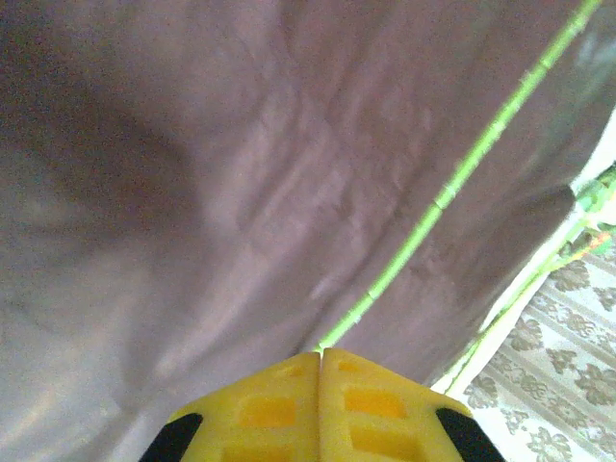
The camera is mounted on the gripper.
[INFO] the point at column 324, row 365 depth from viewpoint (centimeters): 8.1
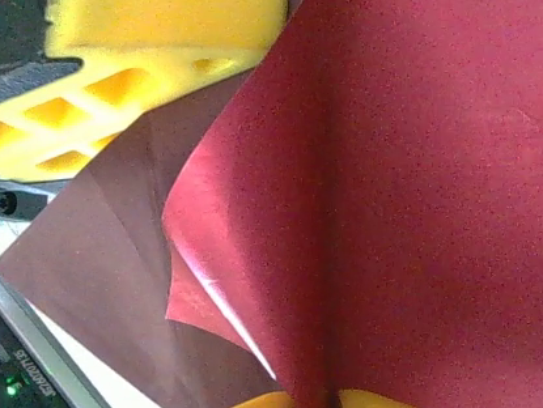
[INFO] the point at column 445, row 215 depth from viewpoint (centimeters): 9.7
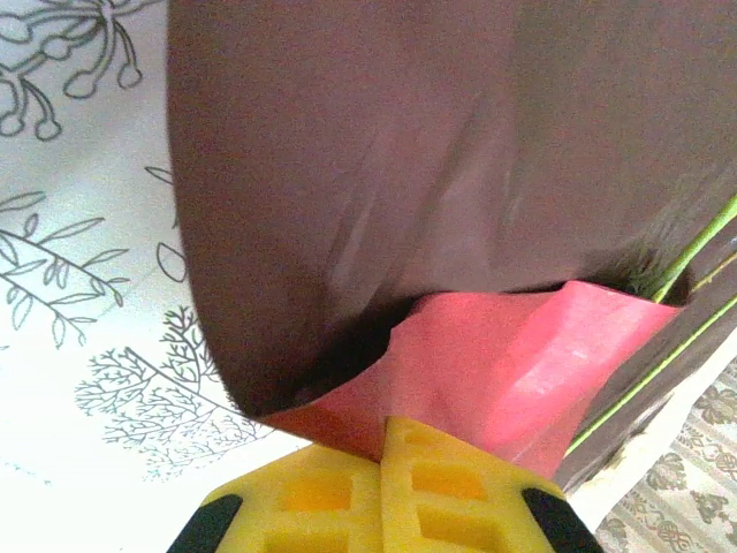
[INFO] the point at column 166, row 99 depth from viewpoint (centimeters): 7.0
